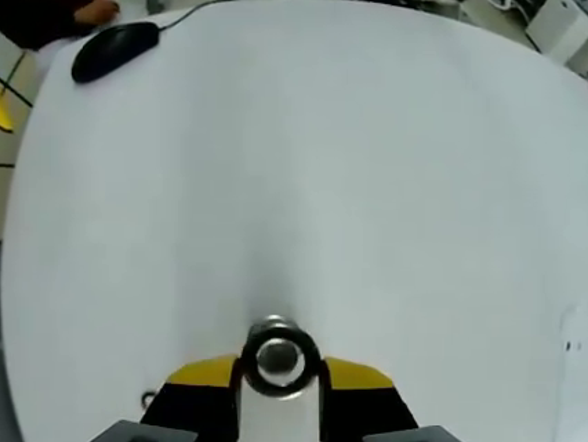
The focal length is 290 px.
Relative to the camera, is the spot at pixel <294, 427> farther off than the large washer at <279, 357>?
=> Yes
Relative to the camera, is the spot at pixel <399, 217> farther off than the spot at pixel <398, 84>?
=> No
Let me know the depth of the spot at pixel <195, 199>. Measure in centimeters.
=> 20.9
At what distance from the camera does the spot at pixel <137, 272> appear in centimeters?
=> 18.8
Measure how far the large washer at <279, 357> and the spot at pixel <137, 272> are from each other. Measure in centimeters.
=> 12.9
